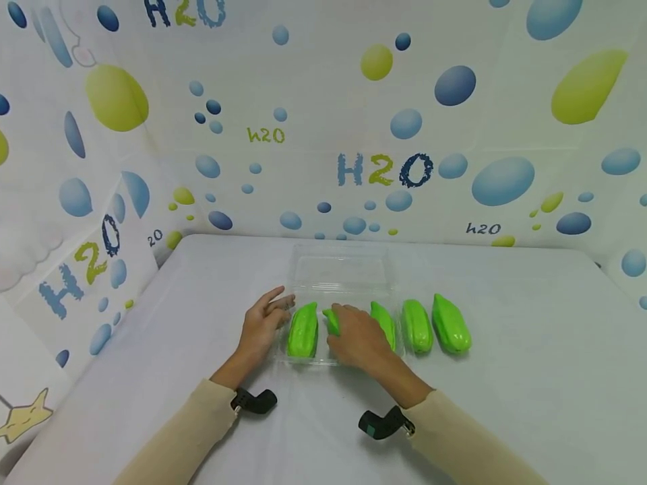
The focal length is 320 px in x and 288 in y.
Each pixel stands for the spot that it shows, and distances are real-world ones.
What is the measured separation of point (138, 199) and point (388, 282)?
582 millimetres

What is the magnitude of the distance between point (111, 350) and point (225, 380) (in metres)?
0.257

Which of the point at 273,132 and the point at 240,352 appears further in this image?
the point at 273,132

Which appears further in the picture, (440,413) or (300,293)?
(300,293)

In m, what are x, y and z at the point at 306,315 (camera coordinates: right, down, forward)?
(-0.031, 0.145, 0.574)

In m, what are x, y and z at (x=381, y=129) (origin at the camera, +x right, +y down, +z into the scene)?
(0.113, -0.245, 0.631)

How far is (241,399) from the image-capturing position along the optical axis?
46.0 cm

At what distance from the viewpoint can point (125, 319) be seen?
61.5cm

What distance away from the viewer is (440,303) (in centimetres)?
60.6

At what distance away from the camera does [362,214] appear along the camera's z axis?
0.782 metres

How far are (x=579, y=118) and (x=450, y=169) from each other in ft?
0.760

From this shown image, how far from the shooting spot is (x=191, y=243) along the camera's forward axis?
0.823 meters

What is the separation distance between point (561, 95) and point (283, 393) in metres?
0.729

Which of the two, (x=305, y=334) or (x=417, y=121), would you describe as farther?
(x=417, y=121)

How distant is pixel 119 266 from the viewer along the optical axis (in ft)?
1.874

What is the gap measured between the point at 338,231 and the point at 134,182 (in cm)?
47.6

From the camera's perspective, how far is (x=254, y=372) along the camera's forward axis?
522mm

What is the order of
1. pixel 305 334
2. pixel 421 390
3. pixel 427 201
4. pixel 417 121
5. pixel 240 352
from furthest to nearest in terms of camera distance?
pixel 427 201 > pixel 417 121 > pixel 305 334 > pixel 240 352 > pixel 421 390

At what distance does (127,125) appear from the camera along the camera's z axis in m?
0.628

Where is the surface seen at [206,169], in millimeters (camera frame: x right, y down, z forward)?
(-259, -179, 706)

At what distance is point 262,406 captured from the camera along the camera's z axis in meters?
0.467

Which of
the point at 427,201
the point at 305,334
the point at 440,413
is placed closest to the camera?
the point at 440,413

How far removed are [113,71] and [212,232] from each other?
431 millimetres
